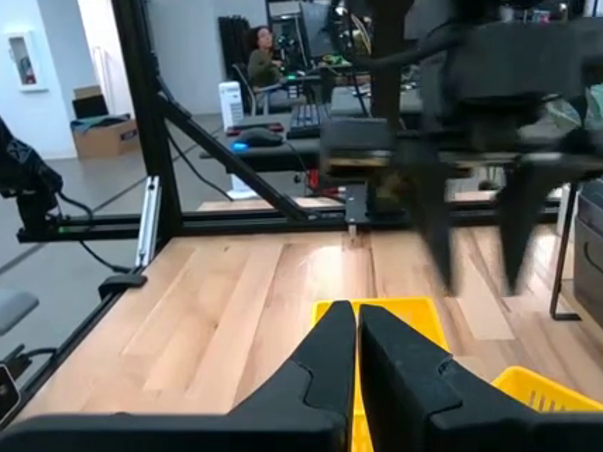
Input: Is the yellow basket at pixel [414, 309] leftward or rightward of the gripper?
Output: right
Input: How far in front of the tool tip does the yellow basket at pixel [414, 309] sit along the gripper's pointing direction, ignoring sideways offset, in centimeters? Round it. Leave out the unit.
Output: 35
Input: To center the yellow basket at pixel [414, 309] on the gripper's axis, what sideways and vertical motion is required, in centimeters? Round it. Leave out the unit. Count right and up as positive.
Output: [10, -19]
